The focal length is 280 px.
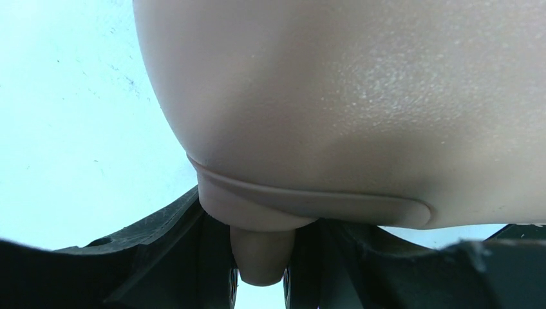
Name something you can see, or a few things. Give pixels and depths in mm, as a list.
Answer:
- corner caster (261, 258): 101 mm

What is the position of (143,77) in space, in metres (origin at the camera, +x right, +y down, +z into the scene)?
(-0.124, -0.078, 0.268)

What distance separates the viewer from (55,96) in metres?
0.27

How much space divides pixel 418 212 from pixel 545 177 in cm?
3.2

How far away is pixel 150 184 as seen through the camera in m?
0.31

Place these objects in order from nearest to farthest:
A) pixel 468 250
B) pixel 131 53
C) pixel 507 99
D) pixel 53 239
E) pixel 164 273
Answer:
1. pixel 468 250
2. pixel 507 99
3. pixel 164 273
4. pixel 131 53
5. pixel 53 239

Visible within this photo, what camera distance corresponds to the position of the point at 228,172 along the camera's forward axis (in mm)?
80

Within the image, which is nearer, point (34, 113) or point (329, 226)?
point (329, 226)

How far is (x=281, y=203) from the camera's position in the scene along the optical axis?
0.08 meters

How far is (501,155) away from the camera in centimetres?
6.7

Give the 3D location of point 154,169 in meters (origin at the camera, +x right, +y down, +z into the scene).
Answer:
(-0.126, 0.012, 0.300)

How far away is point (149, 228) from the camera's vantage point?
0.09 metres

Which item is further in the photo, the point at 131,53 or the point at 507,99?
the point at 131,53

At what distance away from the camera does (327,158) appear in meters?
0.07

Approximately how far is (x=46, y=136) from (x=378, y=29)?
1.125 ft

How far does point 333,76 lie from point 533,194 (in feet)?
0.21

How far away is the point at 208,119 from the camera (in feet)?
0.24

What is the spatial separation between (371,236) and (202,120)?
57 millimetres
